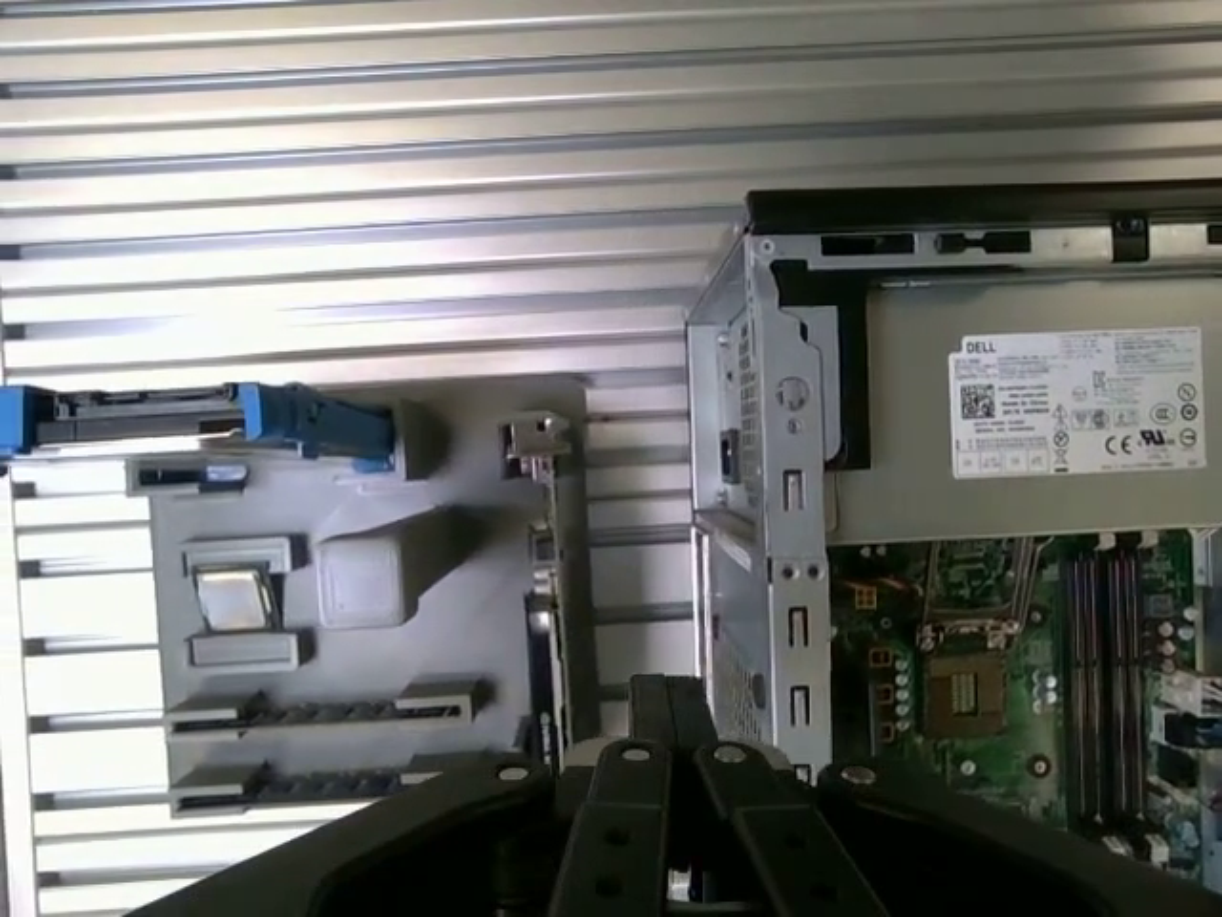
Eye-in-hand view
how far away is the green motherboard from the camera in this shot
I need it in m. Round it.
0.37 m

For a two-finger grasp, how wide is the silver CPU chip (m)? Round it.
0.04 m

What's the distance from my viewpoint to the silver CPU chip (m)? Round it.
0.36 m

